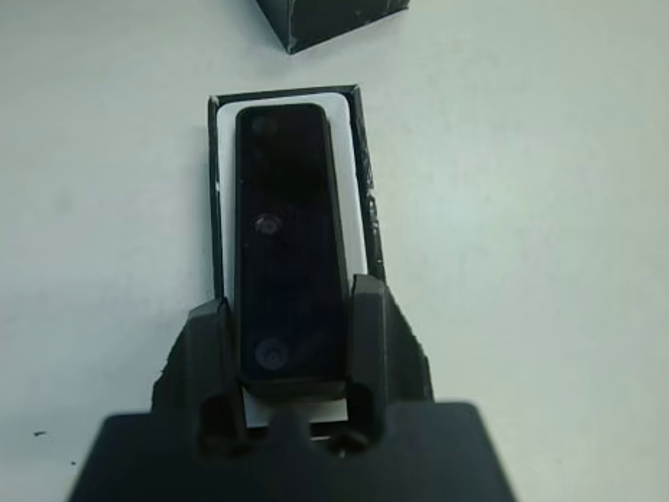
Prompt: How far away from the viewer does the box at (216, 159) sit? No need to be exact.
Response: Approx. 13cm

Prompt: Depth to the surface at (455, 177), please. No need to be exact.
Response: Approx. 16cm

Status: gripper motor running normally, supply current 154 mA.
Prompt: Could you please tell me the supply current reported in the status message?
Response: It is 154 mA.

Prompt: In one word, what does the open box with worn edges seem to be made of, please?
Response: Cardboard

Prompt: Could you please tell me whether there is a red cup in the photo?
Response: No, there is no red cup in view.

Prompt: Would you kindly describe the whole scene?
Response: A black gripper reaches in from the bottom of the photo, with its fingers on either side of a long, dark device that has round lens-like spots. The device lies in an open black box with a white lining, on a pale surface. Part of another black, box-like object shows at the top edge.

